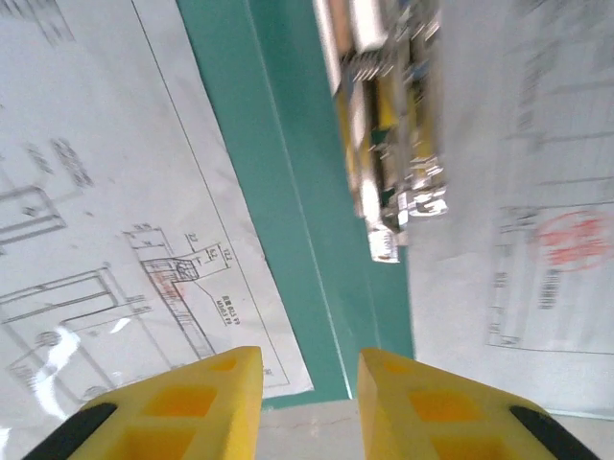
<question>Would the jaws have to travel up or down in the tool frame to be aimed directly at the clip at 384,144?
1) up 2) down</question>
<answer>1) up</answer>
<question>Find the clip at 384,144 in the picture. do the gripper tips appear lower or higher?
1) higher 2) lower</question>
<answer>2) lower</answer>
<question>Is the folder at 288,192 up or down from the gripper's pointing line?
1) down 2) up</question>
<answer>2) up</answer>
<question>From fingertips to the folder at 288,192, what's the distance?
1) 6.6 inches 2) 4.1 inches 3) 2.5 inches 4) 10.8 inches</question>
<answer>3) 2.5 inches</answer>
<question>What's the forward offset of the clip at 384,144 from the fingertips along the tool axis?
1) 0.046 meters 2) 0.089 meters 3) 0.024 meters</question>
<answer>1) 0.046 meters</answer>
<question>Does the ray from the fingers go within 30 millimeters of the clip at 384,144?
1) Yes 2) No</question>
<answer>2) No</answer>
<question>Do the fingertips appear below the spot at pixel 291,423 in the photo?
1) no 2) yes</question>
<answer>1) no</answer>
